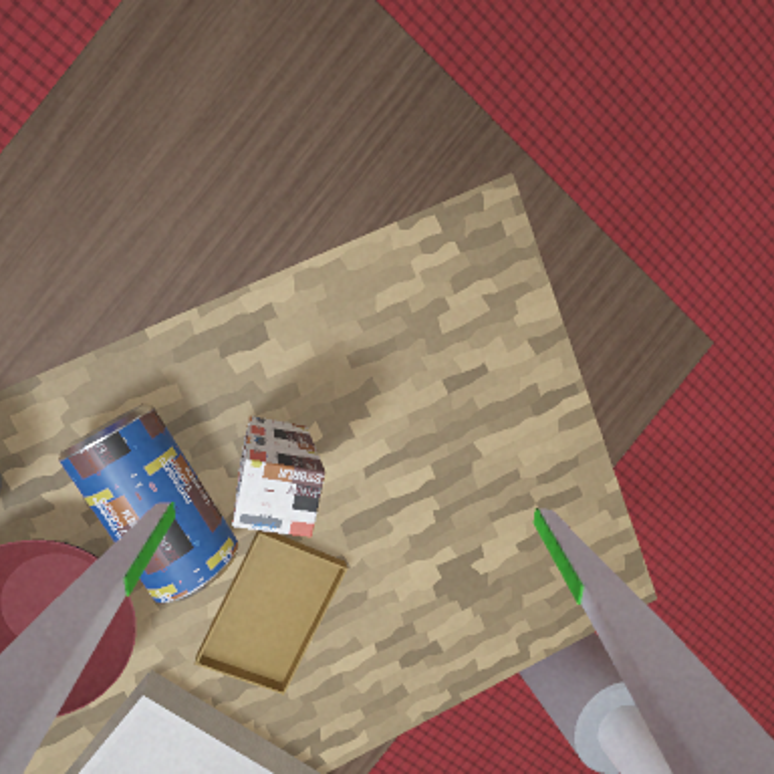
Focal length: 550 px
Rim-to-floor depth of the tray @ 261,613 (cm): 1.1
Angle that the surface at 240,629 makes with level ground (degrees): 0
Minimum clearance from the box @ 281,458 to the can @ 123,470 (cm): 2.4
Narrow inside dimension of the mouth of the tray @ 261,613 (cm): 7.1
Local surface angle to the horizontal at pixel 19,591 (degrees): 0
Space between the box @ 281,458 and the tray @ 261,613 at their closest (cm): 4.6
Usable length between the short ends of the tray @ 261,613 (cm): 11.0
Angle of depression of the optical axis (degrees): 74
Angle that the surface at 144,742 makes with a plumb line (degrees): 90
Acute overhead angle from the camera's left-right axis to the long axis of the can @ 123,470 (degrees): 62
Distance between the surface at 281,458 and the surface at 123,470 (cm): 10.5
